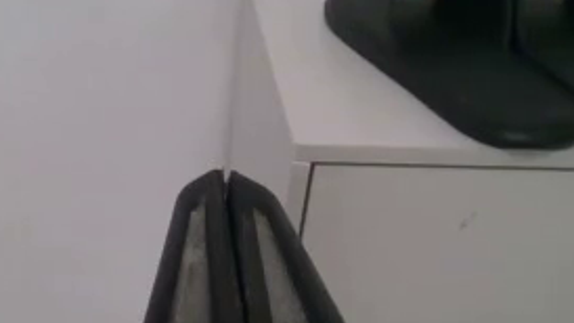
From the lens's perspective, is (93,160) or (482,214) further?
(93,160)

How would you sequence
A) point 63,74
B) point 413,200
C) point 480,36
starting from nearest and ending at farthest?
point 413,200 → point 480,36 → point 63,74

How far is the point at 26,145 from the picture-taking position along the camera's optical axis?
490 mm

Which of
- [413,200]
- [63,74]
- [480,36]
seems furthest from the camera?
[63,74]

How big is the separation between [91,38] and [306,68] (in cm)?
20.4

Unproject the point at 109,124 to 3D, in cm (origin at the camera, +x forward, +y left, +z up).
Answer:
(49.5, 13.2, 2.7)

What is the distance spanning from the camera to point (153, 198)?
1.740ft

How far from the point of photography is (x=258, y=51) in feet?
1.199

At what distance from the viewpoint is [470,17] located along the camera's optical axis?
1.160 feet

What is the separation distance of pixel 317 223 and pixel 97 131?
10.52 inches

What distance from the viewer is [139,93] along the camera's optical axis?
487 mm

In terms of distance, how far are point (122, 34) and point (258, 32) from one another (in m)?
0.139

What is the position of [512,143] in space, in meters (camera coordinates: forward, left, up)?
(0.277, -0.083, 0.006)

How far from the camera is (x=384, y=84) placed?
315 millimetres

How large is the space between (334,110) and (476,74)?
2.64 inches

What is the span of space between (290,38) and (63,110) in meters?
0.209

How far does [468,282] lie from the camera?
314 mm

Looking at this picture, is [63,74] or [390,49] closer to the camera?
[390,49]

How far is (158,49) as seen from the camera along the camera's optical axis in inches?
18.66

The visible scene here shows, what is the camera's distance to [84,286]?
56.4 centimetres

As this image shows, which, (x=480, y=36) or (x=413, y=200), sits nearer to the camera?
(x=413, y=200)

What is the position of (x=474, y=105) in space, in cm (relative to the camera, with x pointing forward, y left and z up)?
(28.7, -7.2, 2.1)

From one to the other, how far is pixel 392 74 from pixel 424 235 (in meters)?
0.075
